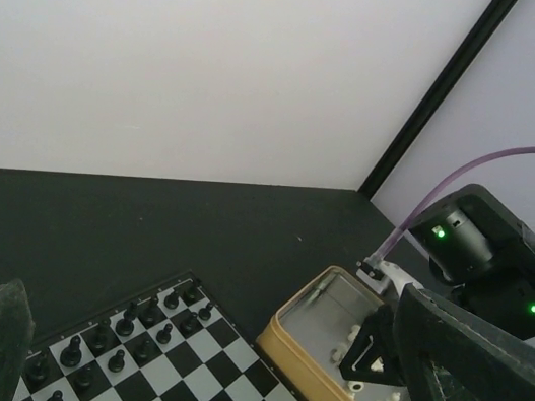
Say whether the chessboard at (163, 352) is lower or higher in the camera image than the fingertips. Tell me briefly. In the camera image, the chessboard at (163, 352) appears lower than the fingertips.
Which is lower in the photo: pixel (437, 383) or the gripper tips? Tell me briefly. Pixel (437, 383) is lower in the photo.
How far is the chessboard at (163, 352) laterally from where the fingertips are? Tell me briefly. Probably 0.054 m left.
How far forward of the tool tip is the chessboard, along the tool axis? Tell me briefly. Something like 0.219 m.
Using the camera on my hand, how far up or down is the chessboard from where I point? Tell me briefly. The chessboard is 0.278 m down.
